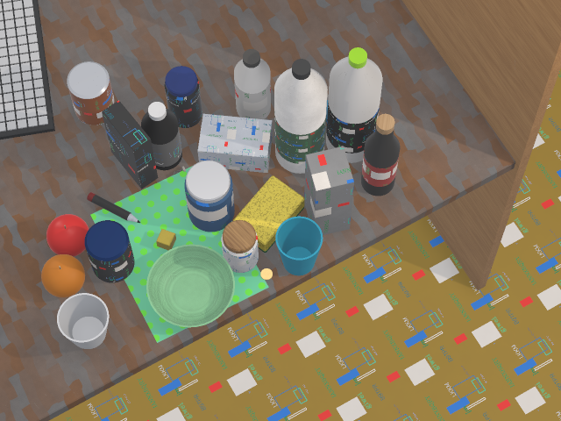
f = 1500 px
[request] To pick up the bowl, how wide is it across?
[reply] Roughly 15 cm.
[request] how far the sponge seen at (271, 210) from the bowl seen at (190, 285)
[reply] Roughly 19 cm.
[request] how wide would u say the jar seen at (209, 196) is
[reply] Roughly 8 cm.
